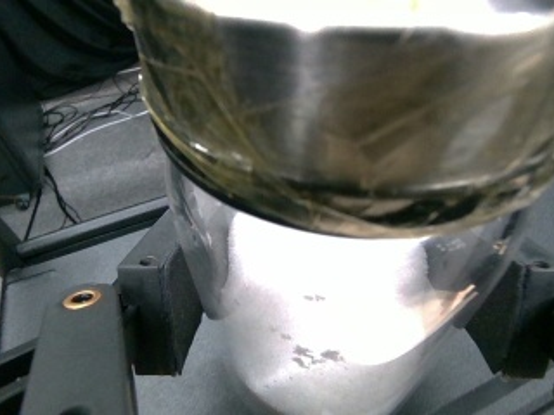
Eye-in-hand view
(1) depth from camera for the spot at pixel 0,54
Measure in meters.
Solution: 1.60 meters or so.
(2) depth from camera for the spot at pixel 94,73
Measure in meters.
Solution: 1.99 meters or so.
(3) depth from camera for the spot at pixel 32,170
Measure in meters.
Solution: 1.49 meters or so.
